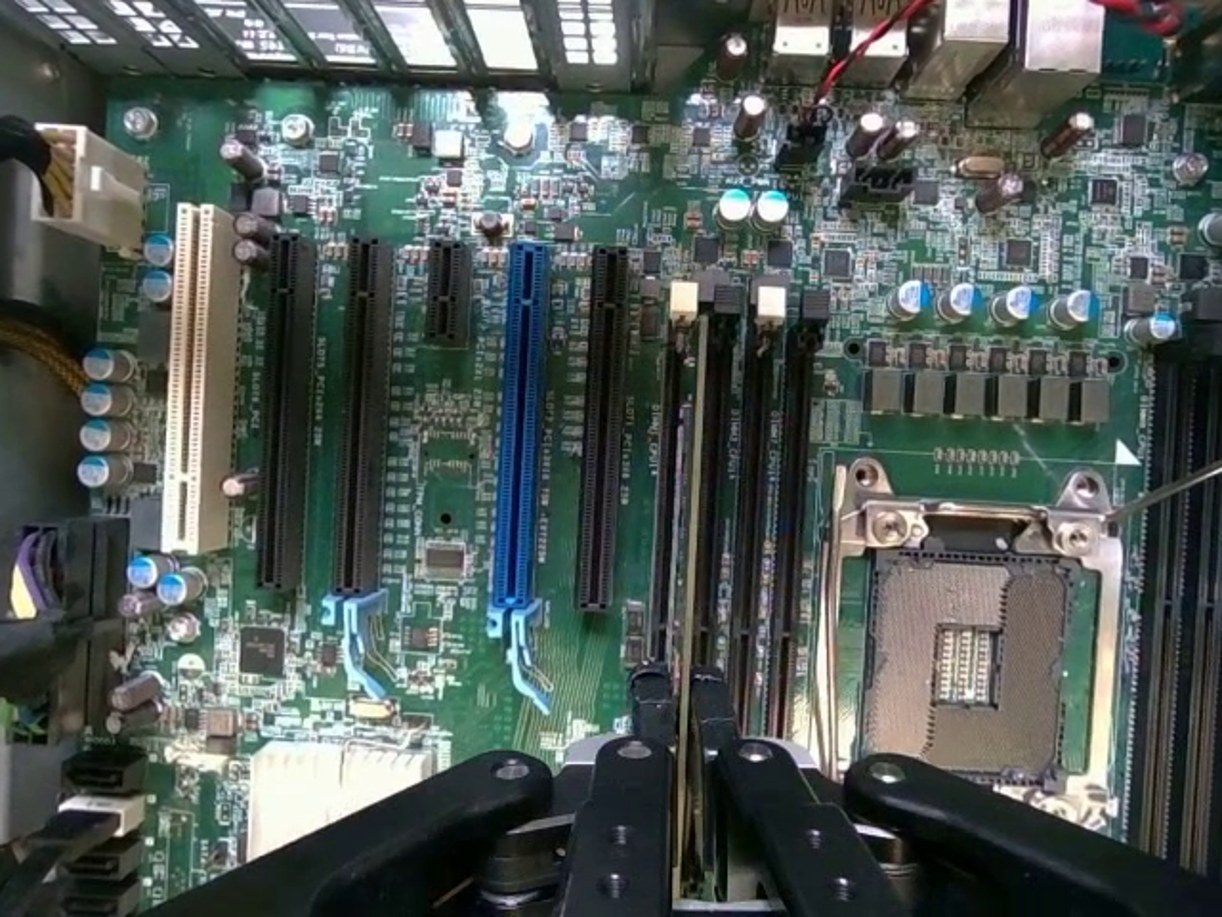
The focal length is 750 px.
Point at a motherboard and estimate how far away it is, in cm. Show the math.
Pixel: (524, 396)
Edge pixels: (96, 493), (1144, 465)
Size in the image = √((1144 − 96)² + (493 − 465)²) = 1048 px
Real size ≈ 27.2 cm
Distance from the camera = focal length × real size / size in the image = 750 × 27.2 / 1048 = 19.5 cm
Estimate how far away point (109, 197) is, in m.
0.181
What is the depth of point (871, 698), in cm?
19.0
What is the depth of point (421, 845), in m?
0.085
